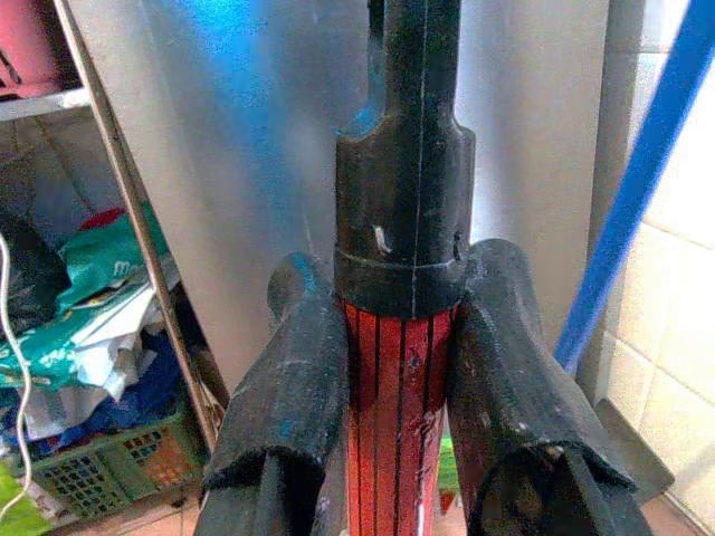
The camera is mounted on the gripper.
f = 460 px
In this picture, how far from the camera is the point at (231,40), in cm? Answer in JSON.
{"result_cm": 42}

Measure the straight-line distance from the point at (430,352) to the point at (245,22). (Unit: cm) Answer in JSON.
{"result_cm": 44}

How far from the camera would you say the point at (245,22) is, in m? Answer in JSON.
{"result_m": 0.42}

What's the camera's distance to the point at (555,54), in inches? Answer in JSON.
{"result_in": 21}

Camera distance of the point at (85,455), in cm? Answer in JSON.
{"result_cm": 80}

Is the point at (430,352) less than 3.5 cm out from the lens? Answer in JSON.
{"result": false}

